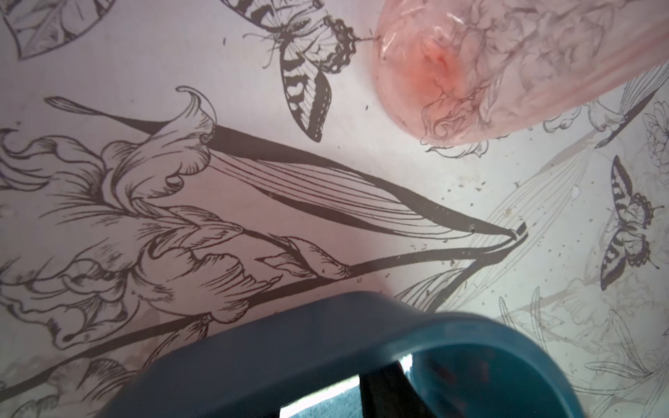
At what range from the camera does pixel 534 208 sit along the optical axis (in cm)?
14.7

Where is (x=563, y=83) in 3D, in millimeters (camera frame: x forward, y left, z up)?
(157, -163, 77)

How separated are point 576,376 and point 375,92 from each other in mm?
212

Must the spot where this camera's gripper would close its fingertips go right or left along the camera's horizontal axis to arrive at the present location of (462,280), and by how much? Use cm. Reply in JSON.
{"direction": "right", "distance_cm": 7.9}

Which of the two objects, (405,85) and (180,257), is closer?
(180,257)

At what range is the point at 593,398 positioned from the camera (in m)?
0.15

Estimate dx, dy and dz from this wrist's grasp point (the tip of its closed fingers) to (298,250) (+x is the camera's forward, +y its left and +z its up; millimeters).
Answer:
(14, 11, 31)

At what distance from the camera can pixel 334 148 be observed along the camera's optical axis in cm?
11.5

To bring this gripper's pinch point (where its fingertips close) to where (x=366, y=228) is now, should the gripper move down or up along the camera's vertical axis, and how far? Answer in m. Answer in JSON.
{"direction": "up", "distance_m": 0.040}

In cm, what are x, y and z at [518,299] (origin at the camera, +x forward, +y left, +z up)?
(14.2, -12.0, -5.3)

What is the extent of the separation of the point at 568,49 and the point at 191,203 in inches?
9.87

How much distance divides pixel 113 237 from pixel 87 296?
22 millimetres

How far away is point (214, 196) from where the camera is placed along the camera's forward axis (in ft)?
0.33

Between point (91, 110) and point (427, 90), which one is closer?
point (91, 110)

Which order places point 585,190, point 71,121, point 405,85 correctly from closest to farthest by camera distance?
point 71,121 < point 405,85 < point 585,190

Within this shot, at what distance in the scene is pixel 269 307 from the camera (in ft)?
0.35

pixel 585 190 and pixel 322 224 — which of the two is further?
pixel 585 190

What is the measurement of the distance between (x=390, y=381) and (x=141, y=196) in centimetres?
10.8

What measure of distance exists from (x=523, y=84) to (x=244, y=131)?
0.567 feet

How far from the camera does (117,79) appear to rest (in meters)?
0.09

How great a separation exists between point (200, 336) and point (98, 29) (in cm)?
12.3

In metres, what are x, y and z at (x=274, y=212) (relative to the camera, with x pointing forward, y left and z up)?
(0.107, 0.022, -0.003)

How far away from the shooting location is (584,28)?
0.538 feet

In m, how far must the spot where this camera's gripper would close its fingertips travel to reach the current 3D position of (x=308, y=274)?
0.03

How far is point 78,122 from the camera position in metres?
0.09

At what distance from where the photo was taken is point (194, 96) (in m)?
0.10

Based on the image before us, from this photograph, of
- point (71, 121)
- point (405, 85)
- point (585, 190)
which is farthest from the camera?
point (585, 190)
